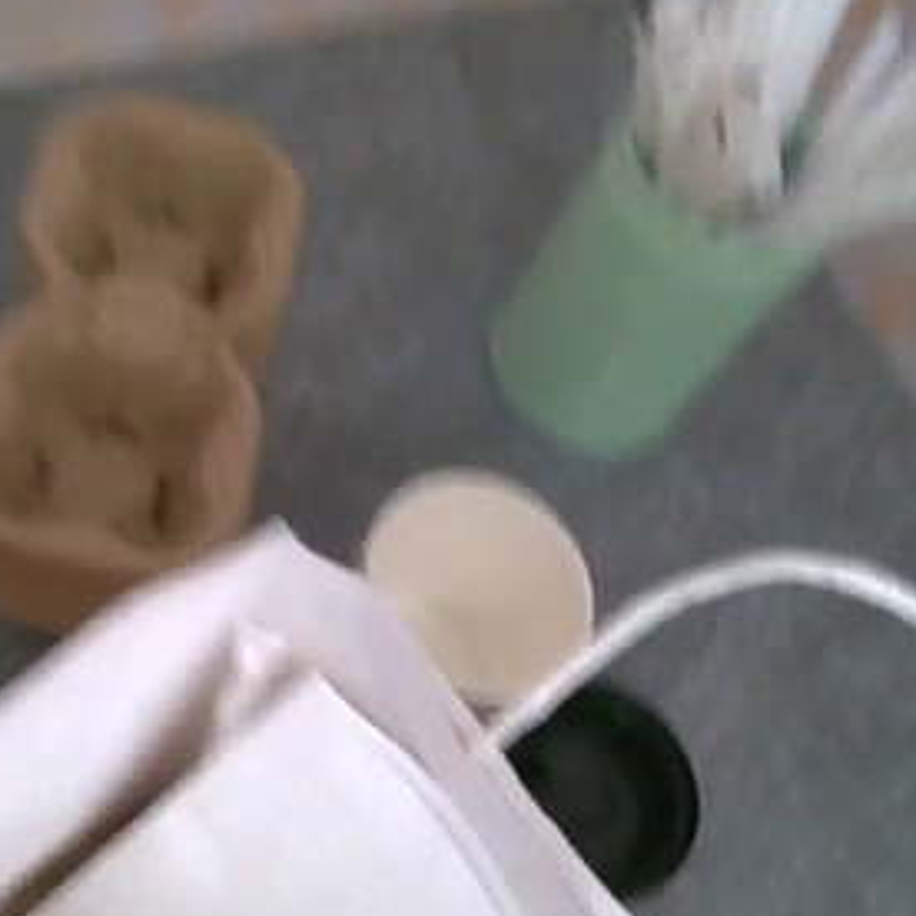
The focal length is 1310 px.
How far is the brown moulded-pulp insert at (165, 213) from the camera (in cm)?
51.6
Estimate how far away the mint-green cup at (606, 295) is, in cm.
59.9
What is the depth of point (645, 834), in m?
0.52
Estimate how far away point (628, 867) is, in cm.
51.5
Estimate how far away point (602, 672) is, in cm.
59.7
